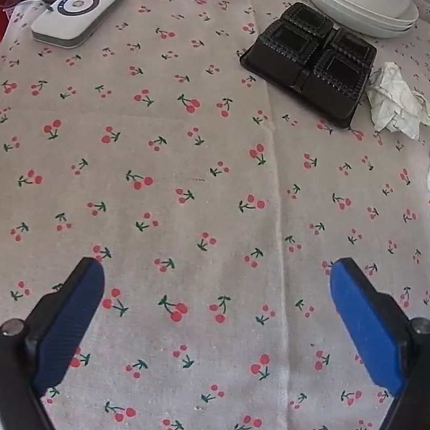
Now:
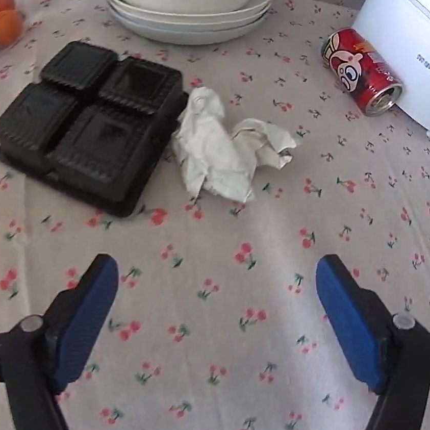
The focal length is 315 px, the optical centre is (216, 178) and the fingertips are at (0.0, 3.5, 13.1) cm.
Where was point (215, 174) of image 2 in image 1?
[403, 114]
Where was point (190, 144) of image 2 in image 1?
[391, 93]
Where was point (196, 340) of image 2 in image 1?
[381, 221]
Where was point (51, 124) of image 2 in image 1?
[305, 52]
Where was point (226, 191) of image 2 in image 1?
[405, 128]
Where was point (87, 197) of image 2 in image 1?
[315, 109]
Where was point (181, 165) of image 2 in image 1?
[373, 107]
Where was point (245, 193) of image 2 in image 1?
[415, 133]
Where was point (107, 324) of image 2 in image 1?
[330, 196]
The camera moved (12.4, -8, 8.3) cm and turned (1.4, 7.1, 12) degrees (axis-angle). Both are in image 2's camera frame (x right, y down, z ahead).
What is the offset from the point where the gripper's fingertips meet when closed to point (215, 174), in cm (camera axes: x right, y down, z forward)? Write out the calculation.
Same point in image 1: (403, 114)
Lens distortion: too large to triangulate
Depth ≈ 18.3 cm
Right of the camera = (x − centre x) × depth ÷ focal length = (215 − 216) × 18.3 ÷ 315 = -0.1 cm
Down from the camera = (y − centre y) × depth ÷ focal length = (174 − 178) × 18.3 ÷ 315 = -0.2 cm
Offset = (right, down, depth) − fingertips = (-0.1, -0.2, 18.3) − (0.0, 3.5, 13.1) = (-0.1, -3.7, 5.2) cm
Between the fingers? no
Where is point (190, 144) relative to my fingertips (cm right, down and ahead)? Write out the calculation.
Same point in image 1: (391, 93)
Lens distortion: too large to triangulate
Depth ≈ 18.5 cm
Right of the camera = (x − centre x) × depth ÷ focal length = (190 − 216) × 18.5 ÷ 315 = -1.5 cm
Down from the camera = (y − centre y) × depth ÷ focal length = (144 − 178) × 18.5 ÷ 315 = -2.0 cm
Offset = (right, down, depth) − fingertips = (-1.5, -2.0, 18.5) − (0.0, 3.5, 13.1) = (-1.5, -5.5, 5.4) cm
Between the fingers? no
